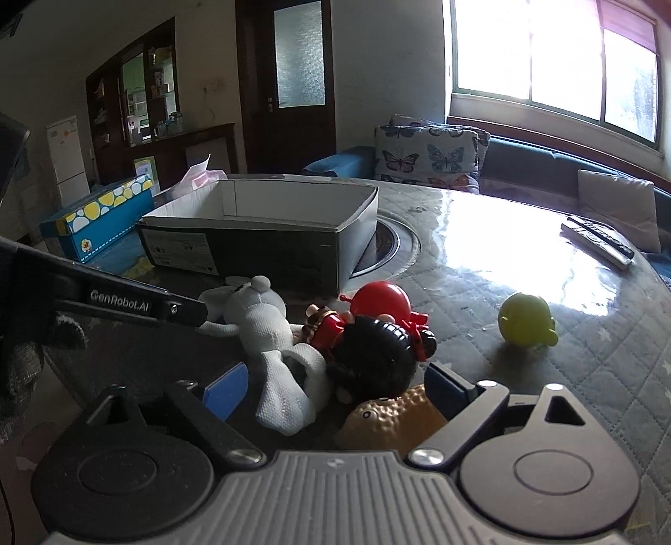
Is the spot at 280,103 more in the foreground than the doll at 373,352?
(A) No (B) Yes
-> A
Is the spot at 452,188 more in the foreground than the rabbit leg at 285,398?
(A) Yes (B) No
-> B
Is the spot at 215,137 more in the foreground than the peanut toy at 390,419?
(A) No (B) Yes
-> A
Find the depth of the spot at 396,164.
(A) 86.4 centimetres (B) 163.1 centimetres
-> B
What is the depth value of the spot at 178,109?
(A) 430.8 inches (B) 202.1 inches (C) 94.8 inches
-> C
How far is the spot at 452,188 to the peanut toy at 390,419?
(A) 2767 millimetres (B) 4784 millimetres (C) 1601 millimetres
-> C
